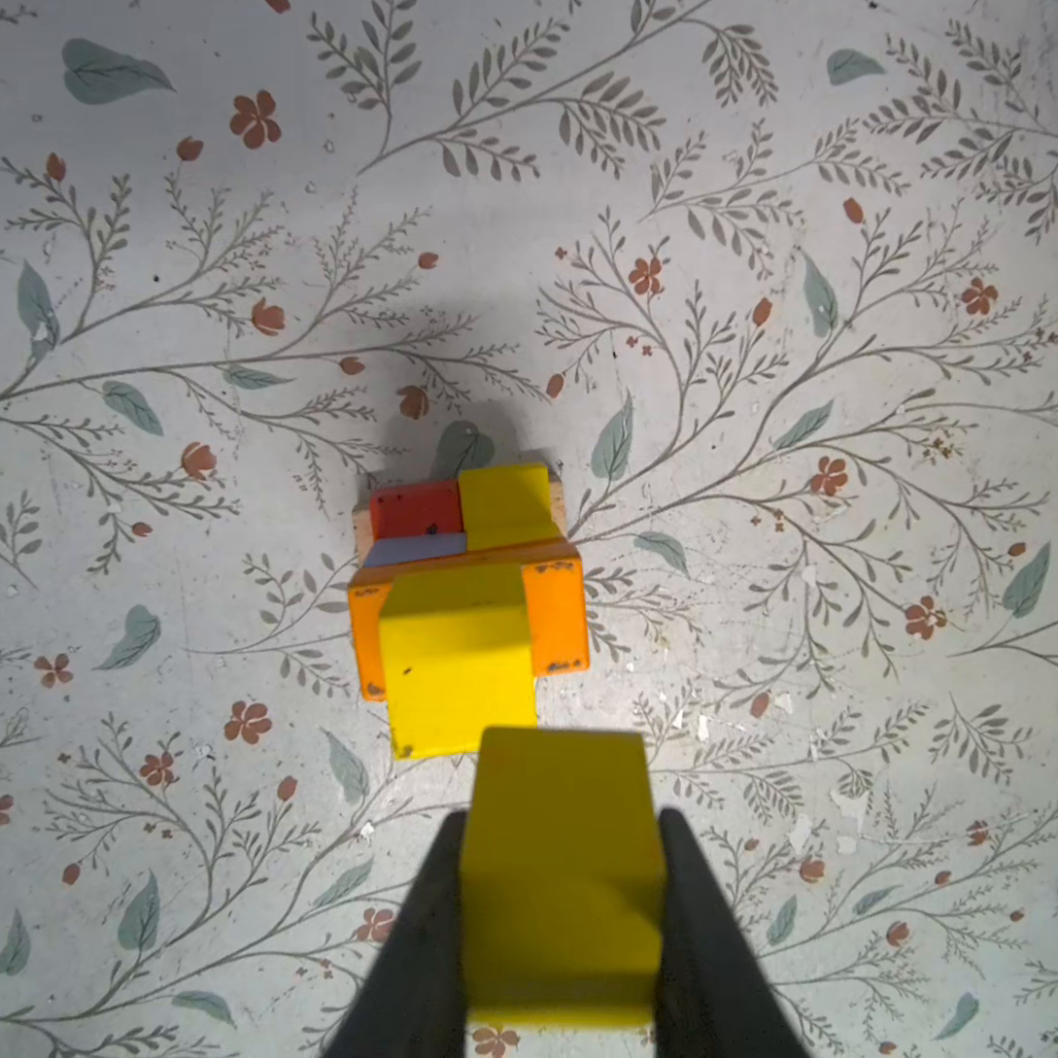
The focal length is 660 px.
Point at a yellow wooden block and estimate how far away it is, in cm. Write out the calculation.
Pixel: (503, 493)
Edge pixels: (462, 511), (550, 498)
Apparent size = √((550 − 462)² + (511 − 498)²) = 89 px
Real size ≈ 3.0 cm
Depth = focal length × real size ÷ apparent size = 660 × 3.0 ÷ 89 = 22.2 cm
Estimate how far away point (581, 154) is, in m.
0.24
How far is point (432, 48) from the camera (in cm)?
22.4
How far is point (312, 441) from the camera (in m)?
0.24
